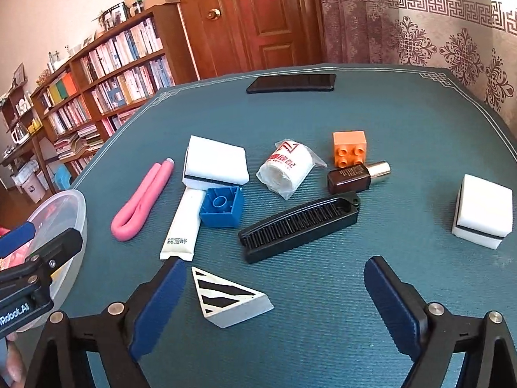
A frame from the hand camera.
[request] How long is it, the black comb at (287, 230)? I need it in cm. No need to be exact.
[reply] 10 centimetres.
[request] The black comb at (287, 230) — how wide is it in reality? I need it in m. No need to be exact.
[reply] 0.03 metres.
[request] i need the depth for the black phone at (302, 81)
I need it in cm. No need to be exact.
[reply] 41 centimetres.
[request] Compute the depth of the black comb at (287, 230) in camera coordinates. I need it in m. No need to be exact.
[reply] 0.18 metres.
